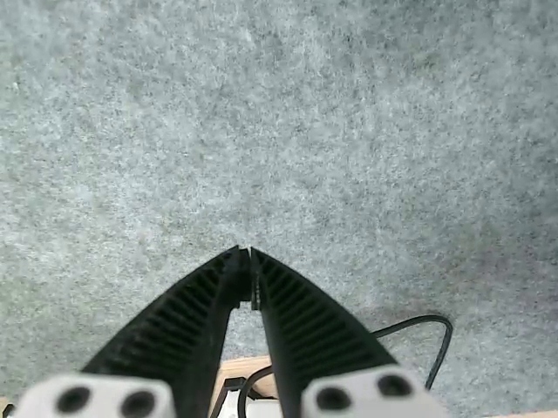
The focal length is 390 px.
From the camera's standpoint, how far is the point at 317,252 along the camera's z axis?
0.22 meters

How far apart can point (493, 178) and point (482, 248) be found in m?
0.04

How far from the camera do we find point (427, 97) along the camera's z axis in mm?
174

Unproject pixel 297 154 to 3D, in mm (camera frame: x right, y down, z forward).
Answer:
(11, -24, 190)

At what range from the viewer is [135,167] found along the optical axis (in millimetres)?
200

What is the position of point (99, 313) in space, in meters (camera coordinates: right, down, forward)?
(-0.112, 0.070, 0.255)

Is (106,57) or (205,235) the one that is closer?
(106,57)

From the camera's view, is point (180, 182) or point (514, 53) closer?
point (514, 53)

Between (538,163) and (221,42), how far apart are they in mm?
154

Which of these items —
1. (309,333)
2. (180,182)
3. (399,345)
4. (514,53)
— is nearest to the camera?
(309,333)

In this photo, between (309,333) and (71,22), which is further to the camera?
(71,22)

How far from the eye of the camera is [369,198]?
0.20 meters

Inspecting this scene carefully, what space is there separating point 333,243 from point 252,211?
47 millimetres

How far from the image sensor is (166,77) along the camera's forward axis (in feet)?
0.58

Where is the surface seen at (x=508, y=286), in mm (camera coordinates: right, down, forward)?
(130, 46, 221)

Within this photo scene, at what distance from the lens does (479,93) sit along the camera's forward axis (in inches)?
6.75

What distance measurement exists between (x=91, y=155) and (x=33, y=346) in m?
0.16

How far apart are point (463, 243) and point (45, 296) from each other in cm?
25.0

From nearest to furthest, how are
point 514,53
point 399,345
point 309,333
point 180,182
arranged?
point 309,333 < point 514,53 < point 180,182 < point 399,345

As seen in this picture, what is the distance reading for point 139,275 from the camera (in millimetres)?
236

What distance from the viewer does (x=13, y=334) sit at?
27.1cm

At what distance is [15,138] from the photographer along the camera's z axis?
0.647 ft

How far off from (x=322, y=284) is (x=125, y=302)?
123 millimetres
